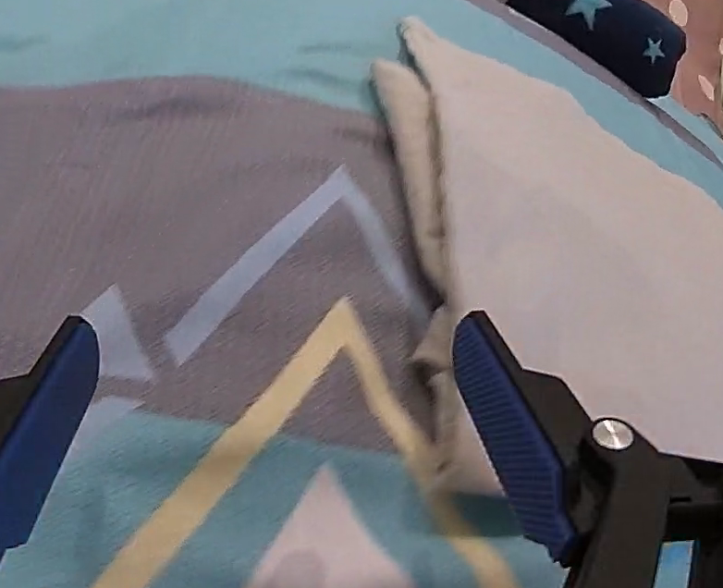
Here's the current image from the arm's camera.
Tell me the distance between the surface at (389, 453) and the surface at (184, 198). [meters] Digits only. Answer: 0.113
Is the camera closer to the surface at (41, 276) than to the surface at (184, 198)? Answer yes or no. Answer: Yes.
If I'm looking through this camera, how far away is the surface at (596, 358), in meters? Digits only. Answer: 0.231
